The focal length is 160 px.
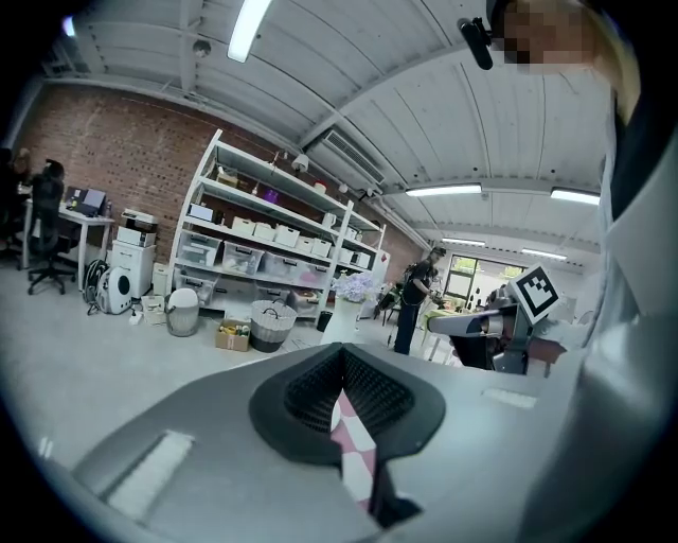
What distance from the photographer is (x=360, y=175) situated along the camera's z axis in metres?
2.536

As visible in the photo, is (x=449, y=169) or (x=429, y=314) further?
(x=449, y=169)

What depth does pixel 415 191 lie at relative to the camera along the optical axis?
7.911 ft

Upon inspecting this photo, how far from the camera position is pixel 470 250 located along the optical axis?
197.03 inches

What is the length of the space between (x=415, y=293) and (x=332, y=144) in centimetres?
236.4

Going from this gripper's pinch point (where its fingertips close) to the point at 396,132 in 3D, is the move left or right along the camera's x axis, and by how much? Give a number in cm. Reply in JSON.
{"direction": "right", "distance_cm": 72.2}

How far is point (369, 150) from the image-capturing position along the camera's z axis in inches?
87.35

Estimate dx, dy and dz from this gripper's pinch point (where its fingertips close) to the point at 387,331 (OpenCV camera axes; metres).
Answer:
(0.890, 1.191, 2.875)

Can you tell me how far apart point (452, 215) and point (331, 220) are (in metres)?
3.170

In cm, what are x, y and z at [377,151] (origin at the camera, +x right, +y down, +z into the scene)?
(52.5, -172.3, 200.9)

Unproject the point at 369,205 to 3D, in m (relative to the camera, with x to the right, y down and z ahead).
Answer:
(0.641, -1.485, 3.570)

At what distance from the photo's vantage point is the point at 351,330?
40.7cm

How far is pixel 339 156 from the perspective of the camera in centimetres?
216.3

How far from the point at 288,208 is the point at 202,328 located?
200.1cm

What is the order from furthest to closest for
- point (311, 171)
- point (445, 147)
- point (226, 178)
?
1. point (311, 171)
2. point (445, 147)
3. point (226, 178)

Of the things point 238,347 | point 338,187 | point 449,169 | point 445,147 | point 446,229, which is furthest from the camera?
point 446,229

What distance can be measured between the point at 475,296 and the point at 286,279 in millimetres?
6356

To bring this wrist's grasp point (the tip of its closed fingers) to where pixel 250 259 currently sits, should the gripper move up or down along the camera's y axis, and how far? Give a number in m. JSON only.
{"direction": "up", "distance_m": 0.154}

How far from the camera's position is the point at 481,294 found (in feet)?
15.397

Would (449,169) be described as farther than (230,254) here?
Yes

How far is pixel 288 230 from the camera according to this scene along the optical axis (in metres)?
1.840

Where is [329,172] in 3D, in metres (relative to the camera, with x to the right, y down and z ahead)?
(-0.215, -1.757, 2.658)

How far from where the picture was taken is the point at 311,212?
2.661 metres

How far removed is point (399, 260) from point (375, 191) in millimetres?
2532

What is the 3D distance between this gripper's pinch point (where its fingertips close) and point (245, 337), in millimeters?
1486

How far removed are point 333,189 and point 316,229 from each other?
3.260ft

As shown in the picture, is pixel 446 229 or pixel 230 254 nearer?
pixel 230 254
